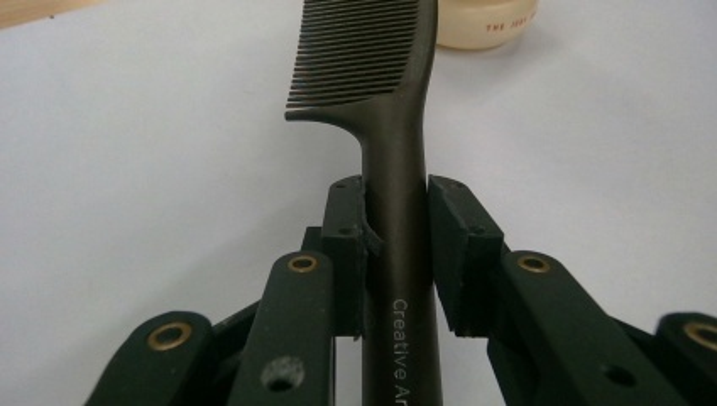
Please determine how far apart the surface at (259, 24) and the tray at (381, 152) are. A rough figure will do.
No tray in view
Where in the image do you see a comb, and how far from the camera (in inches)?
(384, 127), 4 in
